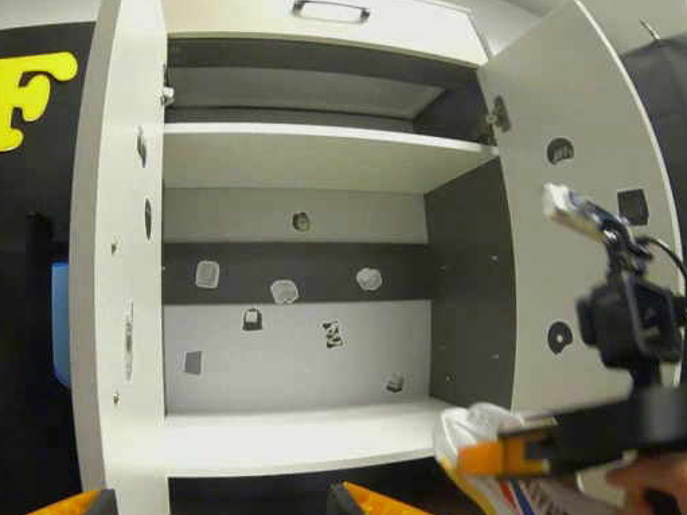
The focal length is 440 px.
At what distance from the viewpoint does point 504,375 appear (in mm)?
593

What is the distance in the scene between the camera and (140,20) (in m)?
0.29

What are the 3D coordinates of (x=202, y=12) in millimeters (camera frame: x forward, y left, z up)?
(496, 166, 400)

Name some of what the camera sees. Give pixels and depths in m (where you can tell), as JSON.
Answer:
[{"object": "white shoe", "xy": [529, 495]}, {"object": "drawer", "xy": [327, 11], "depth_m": 0.554}]

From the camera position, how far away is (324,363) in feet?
2.50

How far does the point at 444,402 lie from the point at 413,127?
1.995 feet

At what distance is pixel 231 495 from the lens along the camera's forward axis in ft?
2.08

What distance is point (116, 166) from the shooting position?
9.18 inches

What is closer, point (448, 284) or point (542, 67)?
point (542, 67)

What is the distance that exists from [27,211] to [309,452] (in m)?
0.74

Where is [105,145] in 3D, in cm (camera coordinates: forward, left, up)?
(20.8, 12.8, 7.5)

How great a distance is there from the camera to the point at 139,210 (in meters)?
0.31

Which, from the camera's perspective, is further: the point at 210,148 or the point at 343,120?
the point at 343,120

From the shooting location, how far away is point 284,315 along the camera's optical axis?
75.1cm

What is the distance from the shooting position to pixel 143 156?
1.079 feet

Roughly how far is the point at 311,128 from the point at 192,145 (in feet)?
0.52

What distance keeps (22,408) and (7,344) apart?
0.510ft
